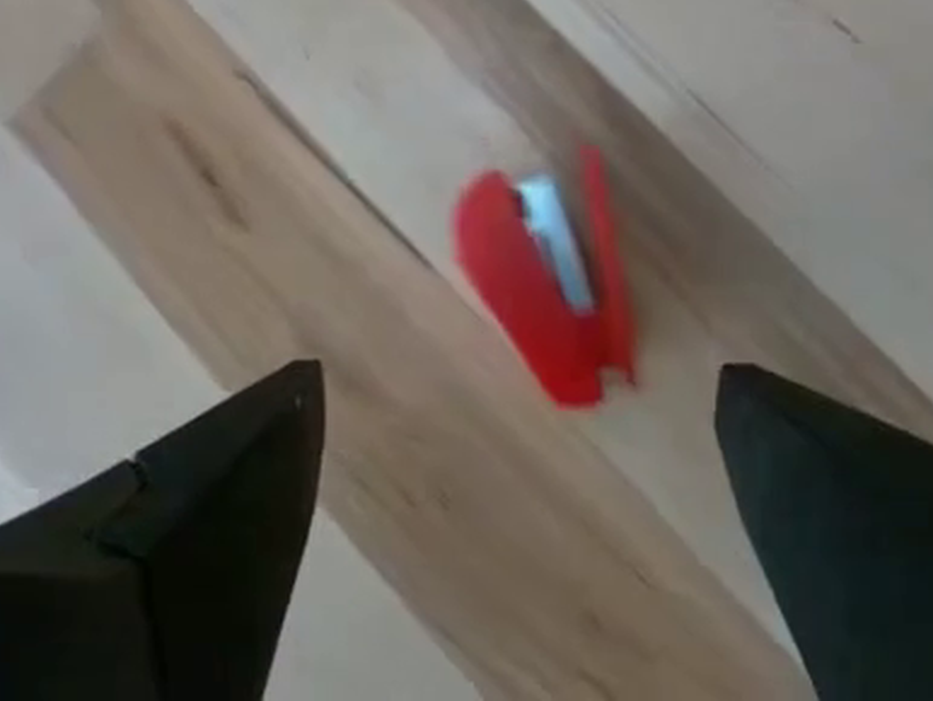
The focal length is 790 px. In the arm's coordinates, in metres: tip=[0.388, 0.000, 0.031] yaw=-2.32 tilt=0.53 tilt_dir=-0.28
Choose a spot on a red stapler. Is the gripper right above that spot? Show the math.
Red stapler: at (542, 276)
Spot straight below the gripper: (558, 404)
Error right in the picture ≈ -0.001 m
Error up in the picture ≈ 0.019 m
Picture right, in the arm's axes = (cos(yaw), sin(yaw)) = (cos(-2.32), sin(-2.32)) = (-0.681, -0.732)
Picture up, in the arm's axes = (-sin(yaw), cos(yaw)) = (0.732, -0.681)
Move = error right × picture right + error up × picture up = -0.001 × (-0.681, -0.732) + 0.019 × (0.732, -0.681) = (0.015, -0.012) m
Target = tip + move = (0.388, 0.000) + (0.015, -0.012) = (0.403, -0.012) m
Distance to move = √(0.015² + (-0.012)²) = 0.019 m
Lined up (within 0.02 m)? 0.019 < 0.02, so yes
